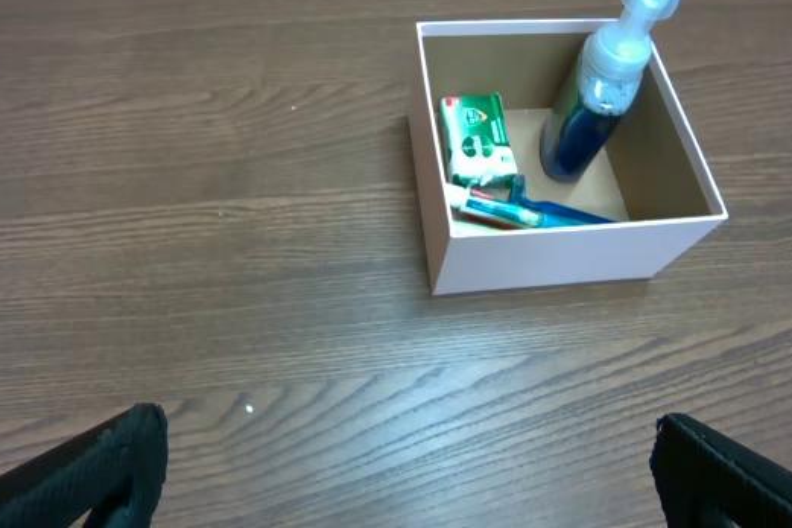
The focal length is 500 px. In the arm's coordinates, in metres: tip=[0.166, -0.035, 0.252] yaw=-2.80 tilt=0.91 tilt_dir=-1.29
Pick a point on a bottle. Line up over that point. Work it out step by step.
Bottle: pixel (598, 95)
Going straight down, the gripper lands at: (379, 477)
Offset right in the image ≈ 0.146 m
Offset up in the image ≈ 0.253 m
Image right, in the arm's axes = (cos(yaw), sin(yaw)) = (cos(-2.80), sin(-2.80)) = (-0.942, -0.335)
Image up, in the arm's axes = (-sin(yaw), cos(yaw)) = (0.335, -0.942)
Move = offset right × image right + offset up × image up = 0.146 × (-0.942, -0.335) + 0.253 × (0.335, -0.942) = (-0.053, -0.287) m
Goal = tip + move = (0.166, -0.035) + (-0.053, -0.287) = (0.113, -0.322) m
Length of the move = √((-0.053)² + (-0.287)²) = 0.292 m
Already lined up (within 0.02 m)? 0.292 ≥ 0.02, so no
